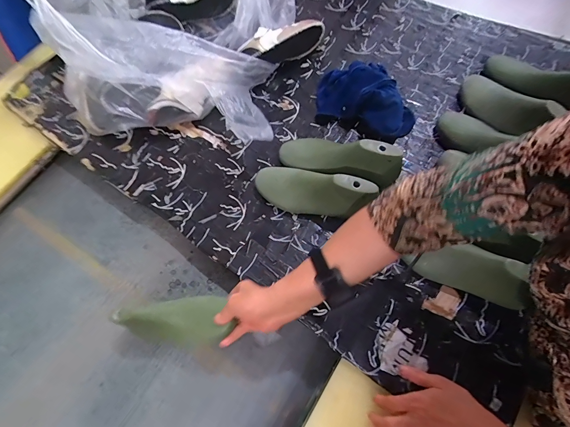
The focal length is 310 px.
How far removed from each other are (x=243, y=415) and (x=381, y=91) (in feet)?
2.06

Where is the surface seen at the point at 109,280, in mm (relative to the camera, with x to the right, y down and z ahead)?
(-349, 134, 621)

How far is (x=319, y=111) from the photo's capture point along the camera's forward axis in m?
0.66

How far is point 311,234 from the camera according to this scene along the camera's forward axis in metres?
0.56

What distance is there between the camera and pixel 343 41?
733 millimetres

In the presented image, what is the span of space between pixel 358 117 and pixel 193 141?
347 millimetres

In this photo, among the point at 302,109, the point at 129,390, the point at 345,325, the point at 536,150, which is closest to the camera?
the point at 536,150

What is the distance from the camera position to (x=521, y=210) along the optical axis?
0.24 meters

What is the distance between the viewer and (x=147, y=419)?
0.53 m

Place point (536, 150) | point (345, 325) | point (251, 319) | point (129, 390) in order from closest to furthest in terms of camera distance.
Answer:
point (536, 150) < point (251, 319) < point (345, 325) < point (129, 390)

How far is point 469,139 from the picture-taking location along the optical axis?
0.56 meters

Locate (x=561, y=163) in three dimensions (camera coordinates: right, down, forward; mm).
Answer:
(184, -33, 208)

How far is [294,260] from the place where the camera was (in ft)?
1.80

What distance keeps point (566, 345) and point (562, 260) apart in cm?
9.5

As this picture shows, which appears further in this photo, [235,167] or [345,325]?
[235,167]

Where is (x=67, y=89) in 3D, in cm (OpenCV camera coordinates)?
(-47.2, -26.9, 67.8)

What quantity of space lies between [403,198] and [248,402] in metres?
0.43

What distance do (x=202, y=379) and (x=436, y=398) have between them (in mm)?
374

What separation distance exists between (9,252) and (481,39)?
43.38 inches

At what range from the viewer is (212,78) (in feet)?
2.07

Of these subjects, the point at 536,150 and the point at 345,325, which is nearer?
the point at 536,150

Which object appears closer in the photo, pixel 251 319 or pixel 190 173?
pixel 251 319

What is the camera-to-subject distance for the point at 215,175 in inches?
24.76
